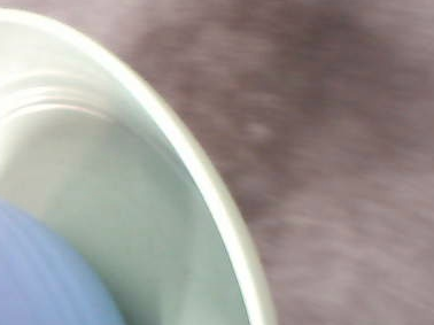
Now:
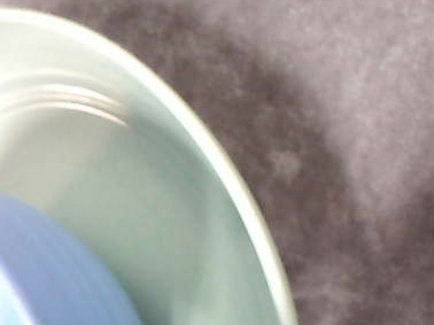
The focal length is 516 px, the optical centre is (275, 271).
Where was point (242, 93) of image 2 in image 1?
[239, 87]
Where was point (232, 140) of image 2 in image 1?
[232, 118]
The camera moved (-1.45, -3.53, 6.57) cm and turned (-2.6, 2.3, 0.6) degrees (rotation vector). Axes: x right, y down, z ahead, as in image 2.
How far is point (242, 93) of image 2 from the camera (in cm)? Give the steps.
In image 1: (239, 87)
Lens distortion: small
Without the rotation = (239, 87) rotated by (2.6, -2.3, -0.6) degrees = (215, 60)
Disparity in y = 60 - 93 = -33 px
Pixels from centre = 60 - 271 = -211 px
Depth = (focal length * move down - pixels from centre * move ahead) / disparity = (516 * (-3.53) - (-211) * 6.57) / (-33) = (-1821.48 - (-1386.27)) / (-33) = -435.21 / (-33) = 13.2 cm
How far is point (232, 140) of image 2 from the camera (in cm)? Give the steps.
In image 1: (232, 118)
Lens distortion: small
Without the rotation = (232, 118) rotated by (2.6, -2.3, -0.6) degrees = (209, 92)
Disparity in y = 92 - 140 = -48 px
Pixels from centre = 92 - 271 = -179 px
Depth = (focal length * move down - pixels from centre * move ahead) / disparity = (516 * (-3.53) - (-179) * 6.57) / (-48) = (-1821.48 - (-1176.03)) / (-48) = -645.45 / (-48) = 13.4 cm
